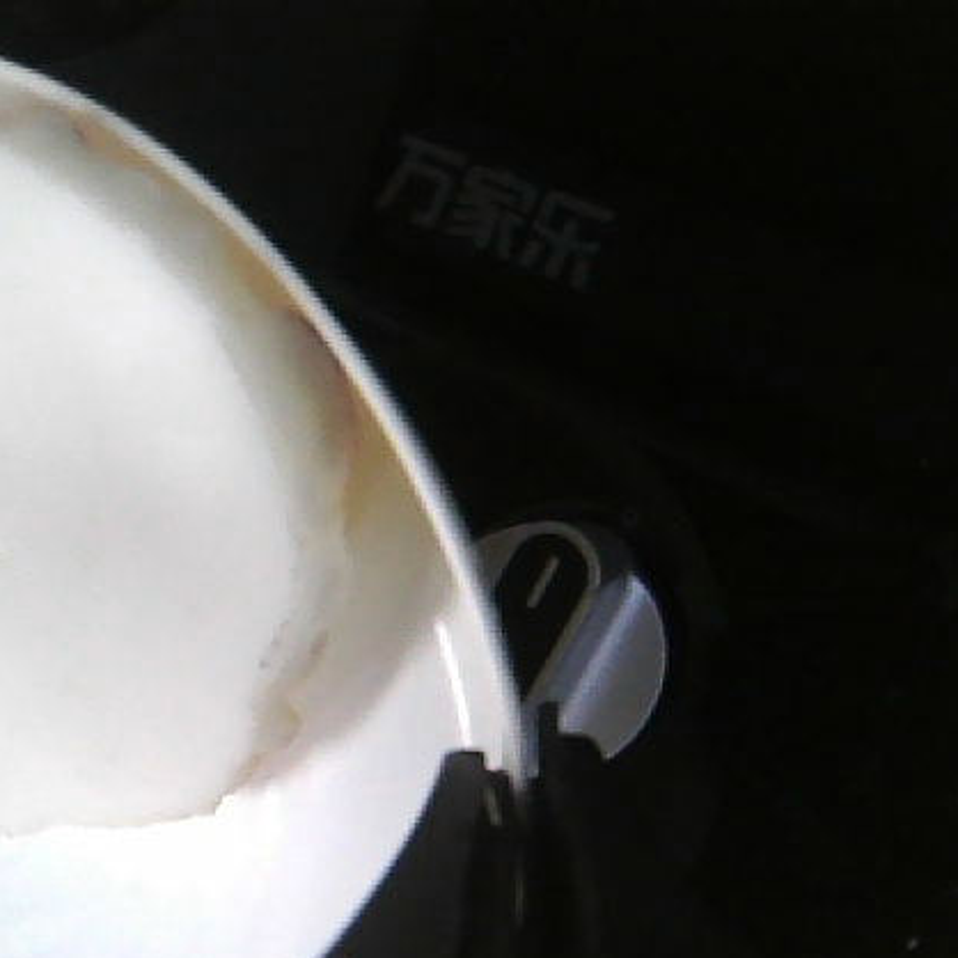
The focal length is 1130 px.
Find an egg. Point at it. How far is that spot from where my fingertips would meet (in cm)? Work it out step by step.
Where the fingertips would meet: at (530, 833), depth ~ 11.7 cm
Egg: at (63, 448), depth ~ 11.8 cm
Forward = object depth - fingertip depth = 11.8 - 11.7 = 0.1 cm
Right of the fingertips ~ -4.9 cm
Down from the fingertips ~ -4.0 cm
Distance = sqrt(forward**2 + right**2 + down**2) = sqrt(0.1**2 + (-4.9)**2 + (-4.0)**2) = 6.3 cm
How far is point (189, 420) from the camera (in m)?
0.113
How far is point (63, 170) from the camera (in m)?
0.111
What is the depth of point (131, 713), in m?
0.128
